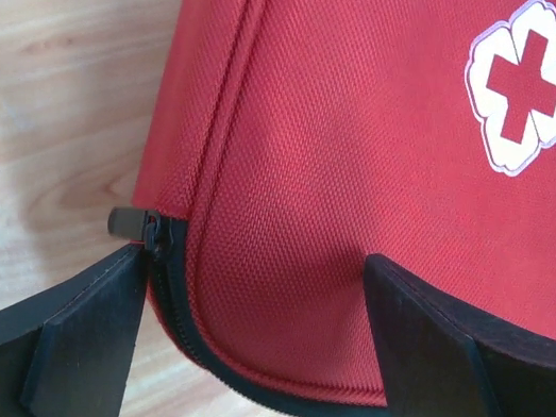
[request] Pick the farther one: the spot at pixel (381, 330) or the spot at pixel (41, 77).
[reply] The more distant is the spot at pixel (41, 77).
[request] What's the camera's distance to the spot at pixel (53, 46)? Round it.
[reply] Close to 19 centimeters.
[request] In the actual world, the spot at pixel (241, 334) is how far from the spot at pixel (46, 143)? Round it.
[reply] Roughly 13 centimeters in a straight line.
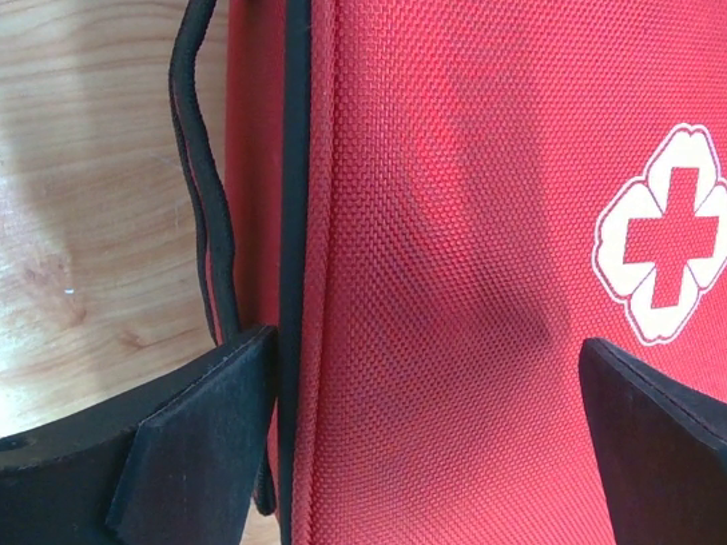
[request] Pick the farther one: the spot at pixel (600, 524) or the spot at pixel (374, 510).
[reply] The more distant is the spot at pixel (600, 524).
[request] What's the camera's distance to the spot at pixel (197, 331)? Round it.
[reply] Close to 22 centimeters.
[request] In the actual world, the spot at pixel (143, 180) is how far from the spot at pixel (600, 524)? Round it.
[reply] Roughly 19 centimeters in a straight line.
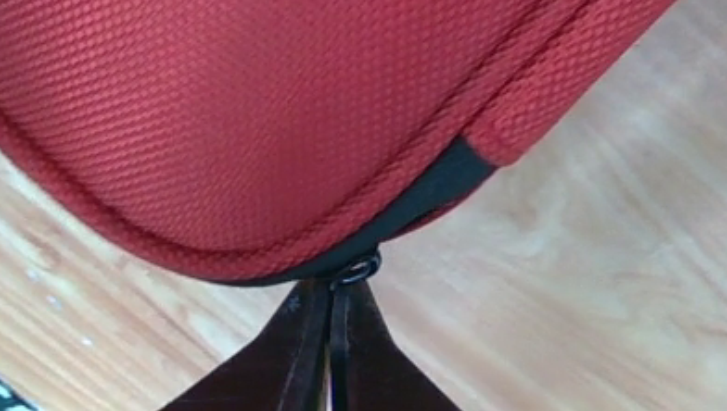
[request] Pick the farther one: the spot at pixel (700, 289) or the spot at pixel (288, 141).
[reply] The more distant is the spot at pixel (700, 289).
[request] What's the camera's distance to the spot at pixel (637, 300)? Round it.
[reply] Close to 22 centimeters.
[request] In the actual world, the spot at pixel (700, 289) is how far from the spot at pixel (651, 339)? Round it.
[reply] Roughly 2 centimeters in a straight line.
